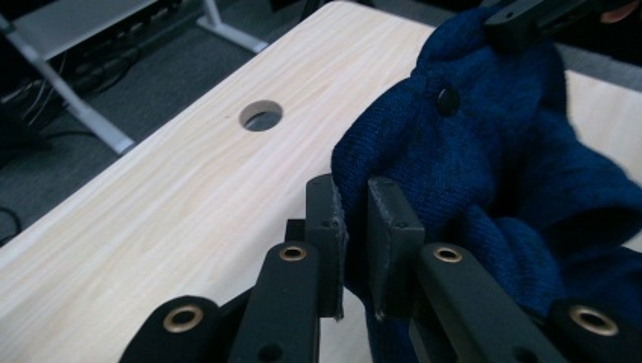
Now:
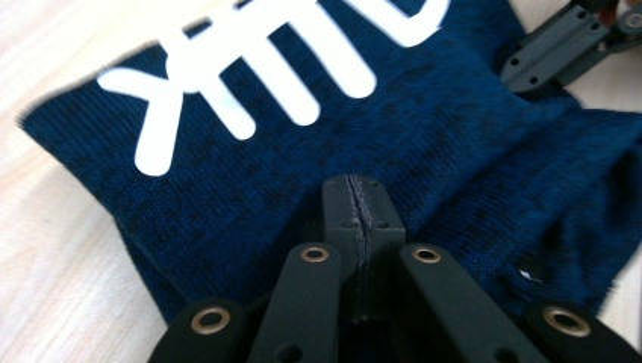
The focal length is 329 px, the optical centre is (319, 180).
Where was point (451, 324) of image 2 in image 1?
on the gripper
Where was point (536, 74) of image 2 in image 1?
moved
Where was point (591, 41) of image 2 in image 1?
moved
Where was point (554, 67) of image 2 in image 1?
moved
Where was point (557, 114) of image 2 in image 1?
moved
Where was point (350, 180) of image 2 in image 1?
moved
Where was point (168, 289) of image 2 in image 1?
out of view
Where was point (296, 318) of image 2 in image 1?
on the gripper
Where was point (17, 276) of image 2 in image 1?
out of view
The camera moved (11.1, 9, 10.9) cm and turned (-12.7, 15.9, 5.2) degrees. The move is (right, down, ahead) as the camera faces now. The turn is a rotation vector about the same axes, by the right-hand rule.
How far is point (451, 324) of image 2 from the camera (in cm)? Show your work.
Match in image 1: it moves with the camera, so can't triangulate
Depth by eye ≈ 5.2 cm
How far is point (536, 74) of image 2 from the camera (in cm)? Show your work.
Match in image 1: it moved, so can't triangulate
Depth by eye ≈ 14.3 cm
